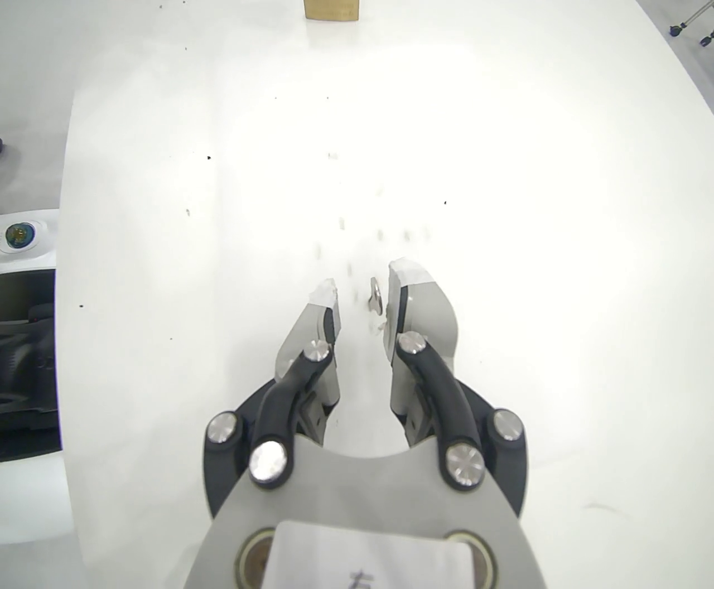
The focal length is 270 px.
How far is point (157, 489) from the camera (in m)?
0.129
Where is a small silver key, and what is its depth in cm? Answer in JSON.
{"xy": [376, 298], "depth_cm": 15.4}
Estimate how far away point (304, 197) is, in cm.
16.5
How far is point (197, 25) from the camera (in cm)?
19.6
